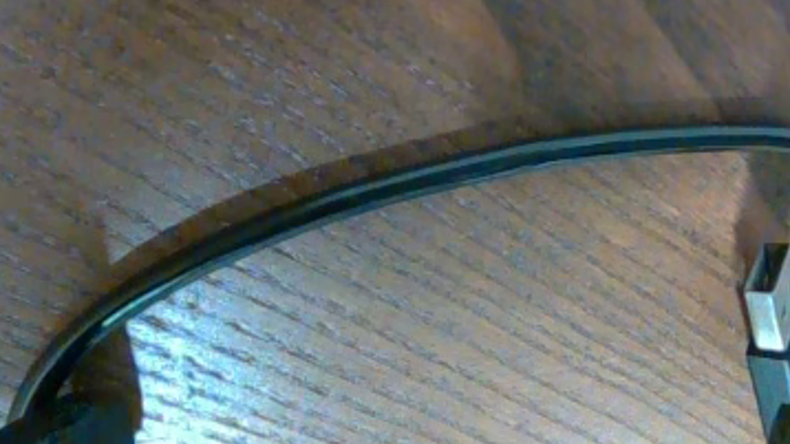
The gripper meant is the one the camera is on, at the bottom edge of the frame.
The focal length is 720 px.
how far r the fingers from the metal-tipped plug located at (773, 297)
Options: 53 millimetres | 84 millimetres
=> 53 millimetres
